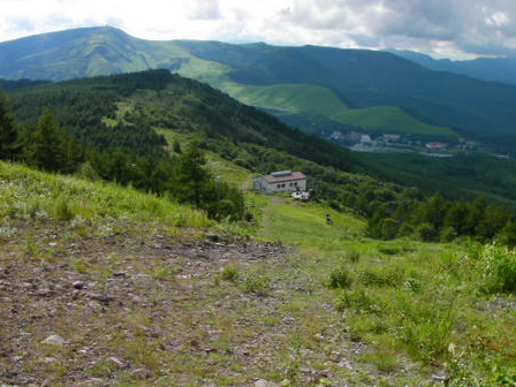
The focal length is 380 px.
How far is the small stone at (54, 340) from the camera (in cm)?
553.1
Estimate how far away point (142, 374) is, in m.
5.205
